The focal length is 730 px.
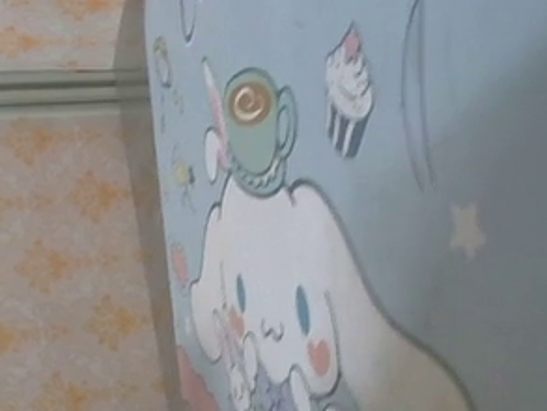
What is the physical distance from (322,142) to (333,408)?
40 millimetres

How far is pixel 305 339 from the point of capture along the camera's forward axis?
117 millimetres

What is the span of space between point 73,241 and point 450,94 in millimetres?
744

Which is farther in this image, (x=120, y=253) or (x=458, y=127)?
(x=120, y=253)

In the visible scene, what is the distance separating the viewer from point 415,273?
84 millimetres

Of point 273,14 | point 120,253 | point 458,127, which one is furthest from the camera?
point 120,253

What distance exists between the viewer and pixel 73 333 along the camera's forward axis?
29.51 inches

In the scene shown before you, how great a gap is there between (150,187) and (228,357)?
51.7cm

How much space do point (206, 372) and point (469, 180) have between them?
0.386ft

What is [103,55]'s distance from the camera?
0.787m

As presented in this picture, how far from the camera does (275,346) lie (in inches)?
5.10

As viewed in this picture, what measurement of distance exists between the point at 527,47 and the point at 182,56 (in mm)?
116

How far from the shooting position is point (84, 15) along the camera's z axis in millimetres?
712

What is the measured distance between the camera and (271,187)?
0.124 meters

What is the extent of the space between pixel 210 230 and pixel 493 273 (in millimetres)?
97

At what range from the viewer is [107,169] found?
81.6 centimetres

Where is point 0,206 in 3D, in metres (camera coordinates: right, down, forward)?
(-0.285, 0.002, 0.771)

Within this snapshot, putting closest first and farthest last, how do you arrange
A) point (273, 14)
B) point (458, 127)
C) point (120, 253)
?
point (458, 127) → point (273, 14) → point (120, 253)

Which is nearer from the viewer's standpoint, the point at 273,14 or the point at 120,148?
the point at 273,14

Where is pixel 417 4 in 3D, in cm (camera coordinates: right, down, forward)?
(1.5, -2.1, 8.0)

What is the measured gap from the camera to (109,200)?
31.72 inches

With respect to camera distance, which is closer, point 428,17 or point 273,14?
point 428,17

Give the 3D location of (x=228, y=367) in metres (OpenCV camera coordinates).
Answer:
(-0.010, 0.036, 0.159)
